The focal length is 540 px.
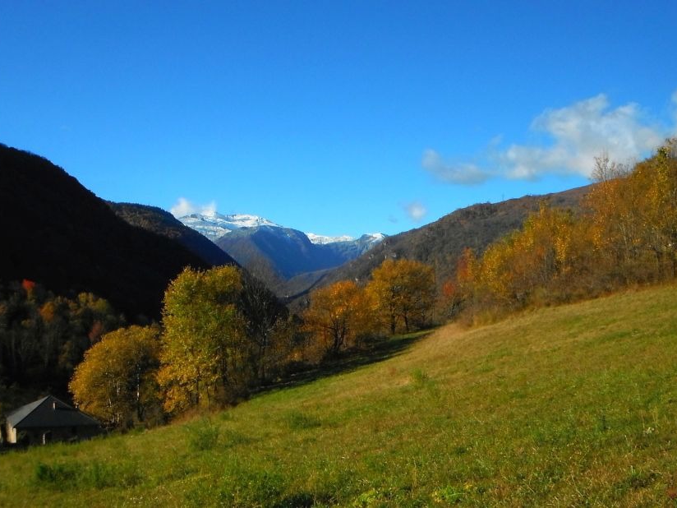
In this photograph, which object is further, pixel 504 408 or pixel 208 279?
pixel 208 279

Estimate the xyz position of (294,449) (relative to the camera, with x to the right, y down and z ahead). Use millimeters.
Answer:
(-1308, 5732, 15777)

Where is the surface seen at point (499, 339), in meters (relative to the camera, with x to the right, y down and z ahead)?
(9.67, 5.16, 33.32)

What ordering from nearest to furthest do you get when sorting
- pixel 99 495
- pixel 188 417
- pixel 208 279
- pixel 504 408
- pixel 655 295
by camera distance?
pixel 99 495
pixel 504 408
pixel 655 295
pixel 188 417
pixel 208 279

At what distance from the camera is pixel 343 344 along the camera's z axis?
223 feet

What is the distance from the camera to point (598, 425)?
470 inches

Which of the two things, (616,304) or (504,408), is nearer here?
(504,408)

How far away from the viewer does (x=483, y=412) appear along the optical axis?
53.5 feet

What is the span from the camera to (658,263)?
38.9 metres

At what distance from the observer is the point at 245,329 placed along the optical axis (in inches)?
2030

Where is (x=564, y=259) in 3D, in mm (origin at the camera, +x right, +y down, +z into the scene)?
(20556, 503, 50522)

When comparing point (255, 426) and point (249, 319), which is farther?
point (249, 319)

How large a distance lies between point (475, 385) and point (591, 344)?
6544 millimetres

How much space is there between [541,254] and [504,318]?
11628 millimetres

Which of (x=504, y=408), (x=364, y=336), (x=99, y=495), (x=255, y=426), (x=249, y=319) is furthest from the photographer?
(x=364, y=336)

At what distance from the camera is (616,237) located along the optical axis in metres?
44.6

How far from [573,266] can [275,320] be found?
31320mm

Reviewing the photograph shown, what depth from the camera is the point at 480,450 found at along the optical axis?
11.7 metres

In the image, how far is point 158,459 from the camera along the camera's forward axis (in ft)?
55.1

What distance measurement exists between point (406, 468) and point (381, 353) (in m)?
44.3

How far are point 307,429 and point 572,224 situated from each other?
4706 cm

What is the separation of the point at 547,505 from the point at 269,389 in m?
40.8

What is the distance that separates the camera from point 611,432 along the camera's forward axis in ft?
36.7
